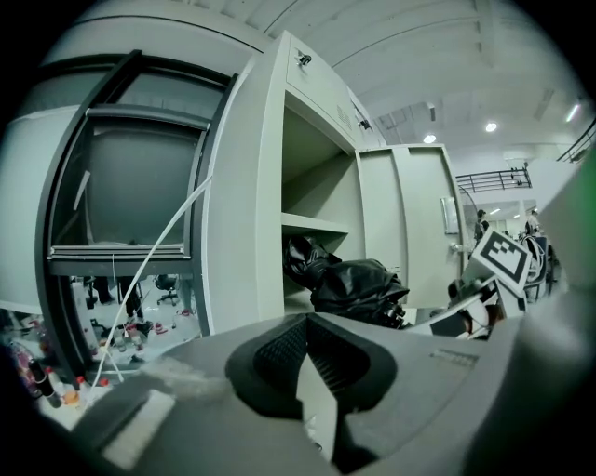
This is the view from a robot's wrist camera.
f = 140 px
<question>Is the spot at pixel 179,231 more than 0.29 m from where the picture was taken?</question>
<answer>yes</answer>
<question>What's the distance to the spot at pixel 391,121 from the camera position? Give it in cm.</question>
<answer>~319.7 cm</answer>
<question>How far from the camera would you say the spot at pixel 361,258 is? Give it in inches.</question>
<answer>~13.2 in</answer>
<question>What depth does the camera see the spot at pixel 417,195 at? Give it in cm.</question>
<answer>~27.0 cm</answer>
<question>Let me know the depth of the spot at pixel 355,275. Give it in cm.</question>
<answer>~13.7 cm</answer>
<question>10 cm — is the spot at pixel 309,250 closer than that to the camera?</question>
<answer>no</answer>
